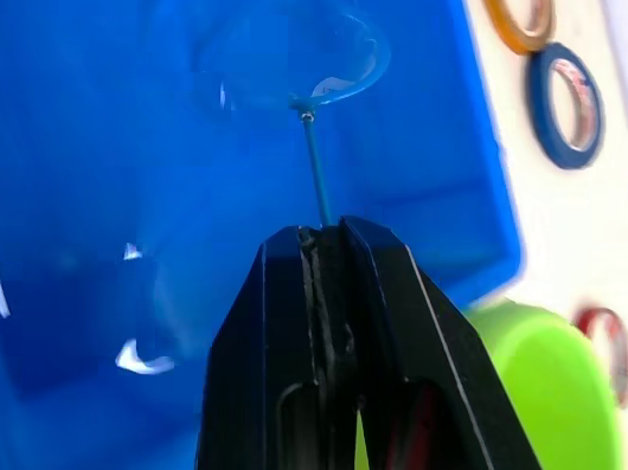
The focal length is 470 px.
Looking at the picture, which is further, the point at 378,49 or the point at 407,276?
the point at 378,49

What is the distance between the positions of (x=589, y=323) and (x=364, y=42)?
31.0 cm

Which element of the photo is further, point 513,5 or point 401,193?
point 513,5

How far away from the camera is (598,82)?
1.488 feet

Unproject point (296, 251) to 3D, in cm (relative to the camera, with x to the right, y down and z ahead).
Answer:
(-0.3, 0.3, 7.6)

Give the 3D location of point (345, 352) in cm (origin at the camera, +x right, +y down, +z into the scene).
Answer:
(0.4, 1.6, 6.5)

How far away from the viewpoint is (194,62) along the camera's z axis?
0.620 feet

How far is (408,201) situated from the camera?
0.740 feet

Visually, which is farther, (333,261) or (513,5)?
(513,5)

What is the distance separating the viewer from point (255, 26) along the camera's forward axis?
199mm

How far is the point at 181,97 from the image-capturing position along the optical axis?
0.607ft

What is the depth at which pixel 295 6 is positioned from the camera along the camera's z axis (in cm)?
20.3

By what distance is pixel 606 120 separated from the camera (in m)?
0.451

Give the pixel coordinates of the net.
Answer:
(301, 58)

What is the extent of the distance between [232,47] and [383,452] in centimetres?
17.8

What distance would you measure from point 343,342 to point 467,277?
5.71 inches

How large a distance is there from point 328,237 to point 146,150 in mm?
116

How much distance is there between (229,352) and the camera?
0.061m
